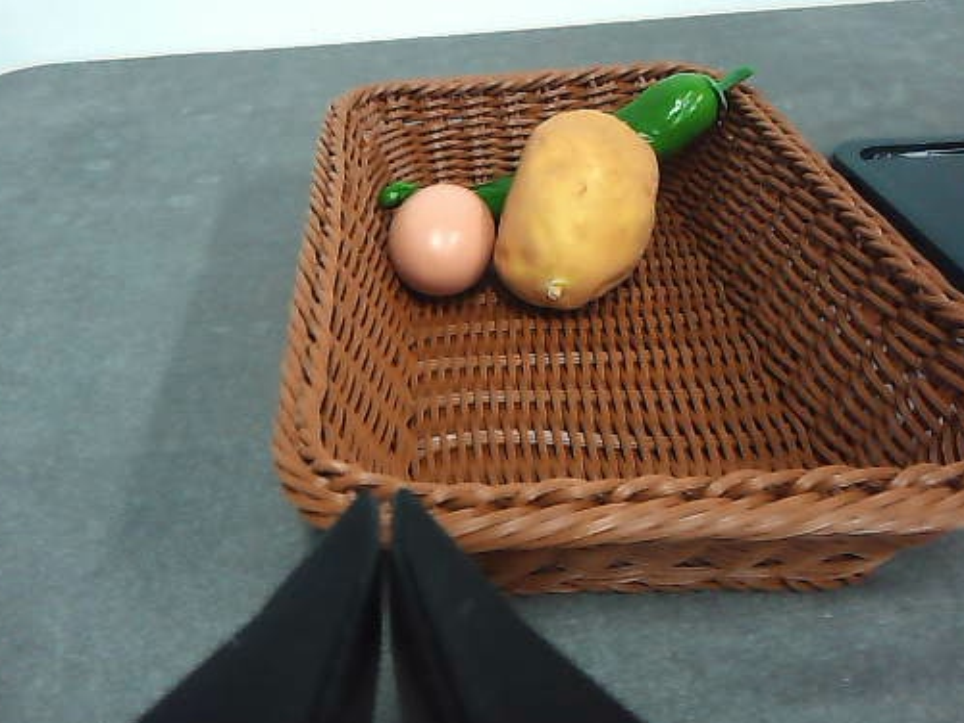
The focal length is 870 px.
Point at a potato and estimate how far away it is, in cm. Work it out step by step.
Location: (578, 210)
Endpoints: (512, 189), (649, 235)
Size in the image = √((649 - 512)² + (235 - 189)²) = 145 px
Real size ≈ 5.3 cm
Depth = focal length × real size / size in the image = 870 × 5.3 / 145 = 31.8 cm
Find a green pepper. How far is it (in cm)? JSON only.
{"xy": [682, 104], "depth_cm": 38.7}
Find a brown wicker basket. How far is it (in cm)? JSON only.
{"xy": [759, 416], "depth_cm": 29.5}
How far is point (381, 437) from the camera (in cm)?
27.5
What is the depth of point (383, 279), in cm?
34.2
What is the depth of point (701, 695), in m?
0.223
